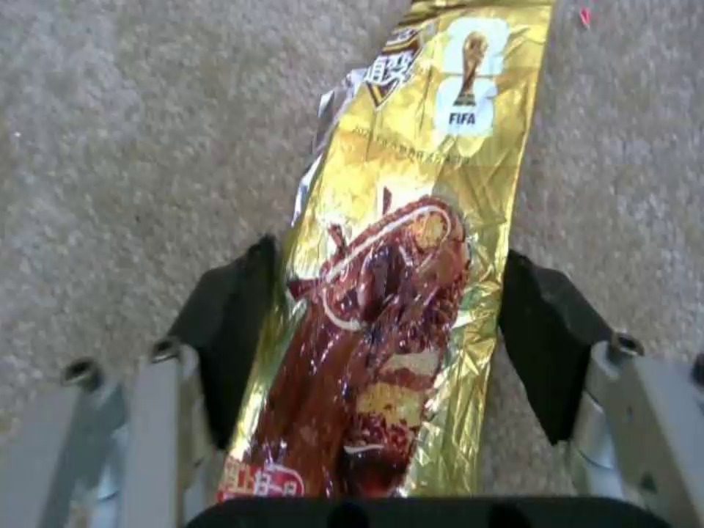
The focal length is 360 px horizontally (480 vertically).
- From the camera, how far is the spot at [571, 405]?
A: 3 cm
B: 15 cm
C: 6 cm
D: 9 cm
- D
- Guess how far the spot at [621, 397] is from the lens.
A: 1 cm
B: 2 cm
C: 4 cm
D: 8 cm
- D
- what is distance of the spot at [484, 133] to the camera
A: 12 cm
B: 7 cm
C: 5 cm
D: 20 cm
- A
- How far is the spot at [500, 70] from me, looking through this camera?
A: 21 cm
B: 13 cm
- B
- Is it the spot at [418, 430] or the spot at [515, 114] that's farther from the camera?
A: the spot at [515, 114]
B: the spot at [418, 430]
- A
- Measure the spot at [500, 70] to the spot at [571, 405], straight line.
A: 9 cm
B: 3 cm
C: 5 cm
- A
- is the spot at [470, 34] closer than 30 cm to the camera
A: Yes
B: No
- A
